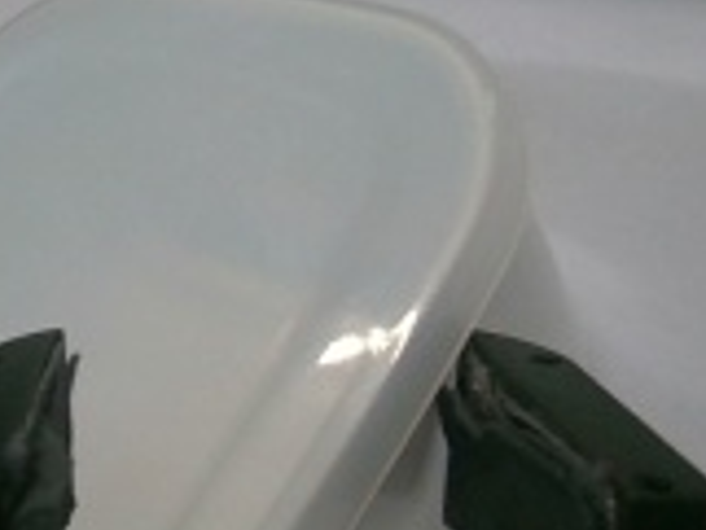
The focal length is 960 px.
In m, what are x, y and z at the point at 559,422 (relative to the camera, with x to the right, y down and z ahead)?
(0.017, 0.014, 0.084)

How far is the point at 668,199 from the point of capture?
172mm

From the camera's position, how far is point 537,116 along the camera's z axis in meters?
0.19

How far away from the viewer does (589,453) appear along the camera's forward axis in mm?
78

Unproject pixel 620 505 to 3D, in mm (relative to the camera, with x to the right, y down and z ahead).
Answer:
(19, 18, 73)

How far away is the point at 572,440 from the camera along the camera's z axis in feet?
0.27

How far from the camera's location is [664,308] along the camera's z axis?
16.2 cm

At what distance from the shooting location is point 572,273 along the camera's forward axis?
0.17 meters

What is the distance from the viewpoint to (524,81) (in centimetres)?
19.8

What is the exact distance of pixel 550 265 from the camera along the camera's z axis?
174 mm

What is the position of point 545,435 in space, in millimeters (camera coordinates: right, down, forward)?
(16, 15, 84)

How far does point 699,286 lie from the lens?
0.16 metres
